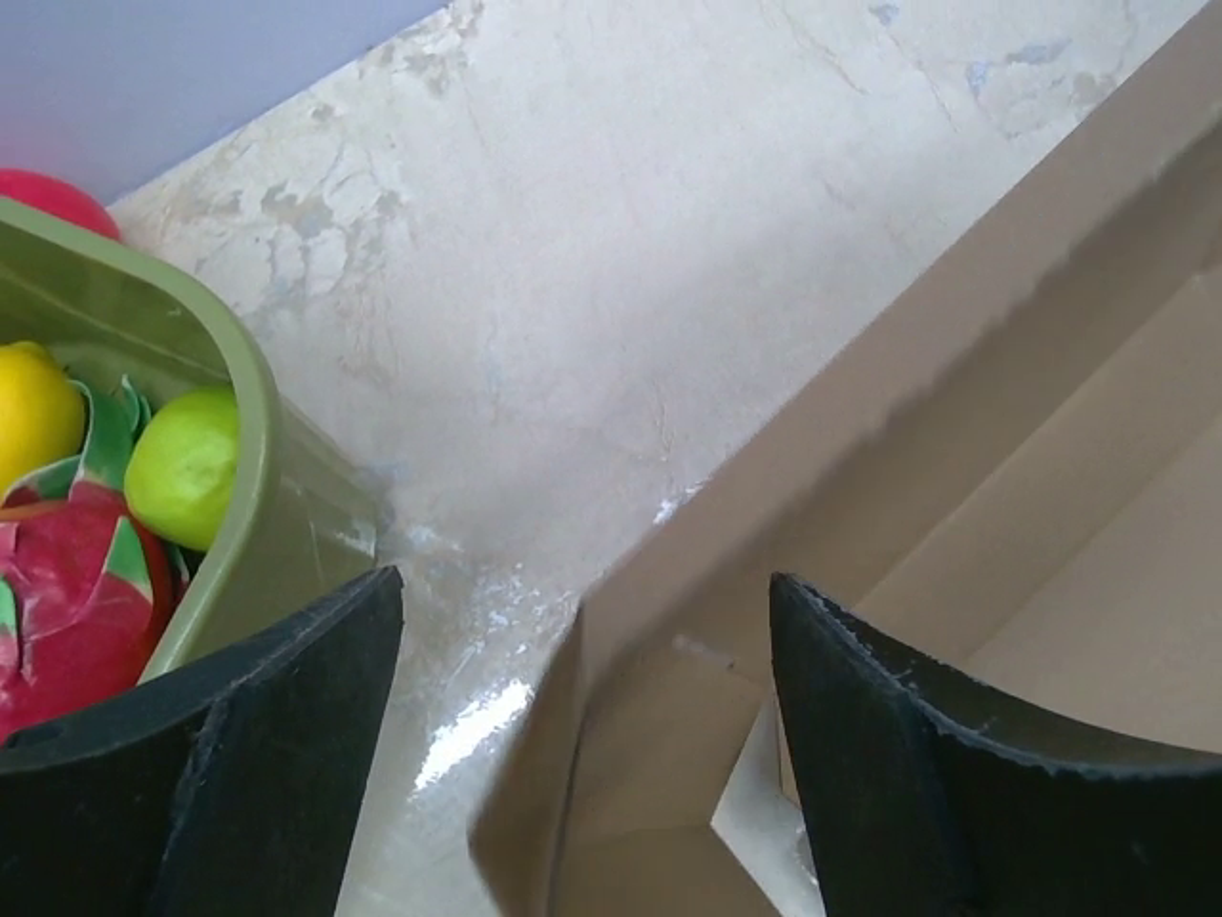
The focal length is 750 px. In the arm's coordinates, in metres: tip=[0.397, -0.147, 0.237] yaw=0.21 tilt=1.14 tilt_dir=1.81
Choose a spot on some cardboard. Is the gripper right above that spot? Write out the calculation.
Cardboard: pixel (995, 476)
Going straight down, the gripper lands at: (633, 650)
Offset right in the picture ≈ 0.180 m
Offset up in the picture ≈ 0.081 m
Picture right, in the arm's axes = (cos(yaw), sin(yaw)) = (cos(0.21), sin(0.21)) = (0.978, 0.208)
Picture up, in the arm's axes = (-sin(yaw), cos(yaw)) = (-0.208, 0.978)
Move = offset right * picture right + offset up * picture up = 0.180 * (0.978, 0.208) + 0.081 * (-0.208, 0.978) = (0.159, 0.117) m
Goal = tip + move = (0.397, -0.147) + (0.159, 0.117) = (0.556, -0.030) m
Distance to move = sqrt(0.159^2 + 0.117^2) = 0.197 m
Lined up (within 0.02 m)? 0.197 >= 0.02, so no
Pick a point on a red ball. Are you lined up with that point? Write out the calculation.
Red ball: pixel (41, 191)
Going straight down, the gripper lands at: (633, 650)
Offset right in the picture ≈ -0.301 m
Offset up in the picture ≈ 0.225 m
Picture right, in the arm's axes = (cos(yaw), sin(yaw)) = (cos(0.21), sin(0.21)) = (0.978, 0.208)
Picture up, in the arm's axes = (-sin(yaw), cos(yaw)) = (-0.208, 0.978)
Move = offset right * picture right + offset up * picture up = -0.301 * (0.978, 0.208) + 0.225 * (-0.208, 0.978) = (-0.341, 0.157) m
Goal = tip + move = (0.397, -0.147) + (-0.341, 0.157) = (0.056, 0.010) m
Distance to move = sqrt((-0.341)^2 + 0.157^2) = 0.375 m
Lined up (within 0.02 m)? 0.375 >= 0.02, so no
